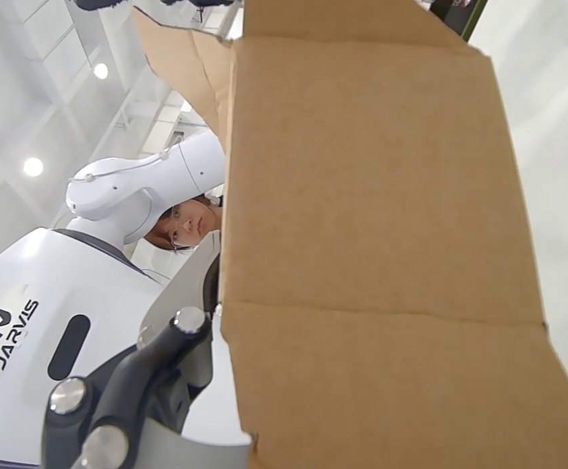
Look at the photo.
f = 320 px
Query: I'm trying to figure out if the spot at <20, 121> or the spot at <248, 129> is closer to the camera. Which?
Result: the spot at <248, 129>
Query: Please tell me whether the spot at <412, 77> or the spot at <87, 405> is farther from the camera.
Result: My answer is the spot at <412, 77>.
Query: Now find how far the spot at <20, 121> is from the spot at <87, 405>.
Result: They're about 5248 millimetres apart.
